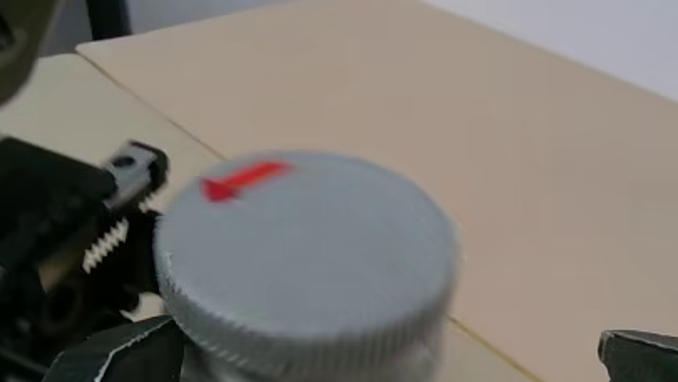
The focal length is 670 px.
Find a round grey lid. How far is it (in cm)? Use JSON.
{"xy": [305, 265], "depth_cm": 10.4}
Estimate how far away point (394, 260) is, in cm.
10.6
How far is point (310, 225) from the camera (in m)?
0.11
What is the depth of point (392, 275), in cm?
10.4
